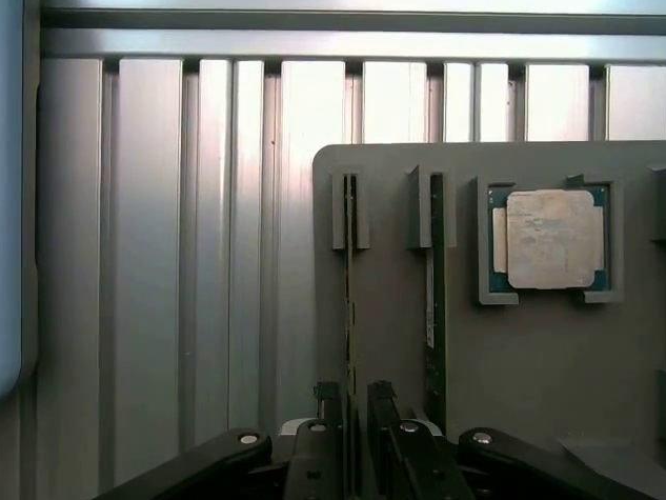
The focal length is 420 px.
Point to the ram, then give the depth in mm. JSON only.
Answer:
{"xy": [350, 282], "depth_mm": 176}

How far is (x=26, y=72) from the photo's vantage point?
7.07 inches

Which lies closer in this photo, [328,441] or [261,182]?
[328,441]

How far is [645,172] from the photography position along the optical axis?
0.640 ft

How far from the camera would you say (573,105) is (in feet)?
0.663

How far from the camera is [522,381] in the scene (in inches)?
7.62

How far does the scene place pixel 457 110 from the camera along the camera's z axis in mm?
203

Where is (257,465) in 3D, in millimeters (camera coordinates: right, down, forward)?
(-17, 49, 92)

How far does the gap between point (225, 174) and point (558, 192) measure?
153mm

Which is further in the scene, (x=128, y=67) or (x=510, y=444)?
(x=128, y=67)

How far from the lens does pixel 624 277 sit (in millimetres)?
194

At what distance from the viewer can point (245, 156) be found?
7.99 inches

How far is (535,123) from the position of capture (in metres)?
0.202

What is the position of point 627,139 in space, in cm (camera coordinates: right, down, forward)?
(14.4, -5.4, 20.1)

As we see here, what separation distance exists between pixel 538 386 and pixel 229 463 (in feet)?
0.529

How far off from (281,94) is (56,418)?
0.195m

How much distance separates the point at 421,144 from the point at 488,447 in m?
0.140
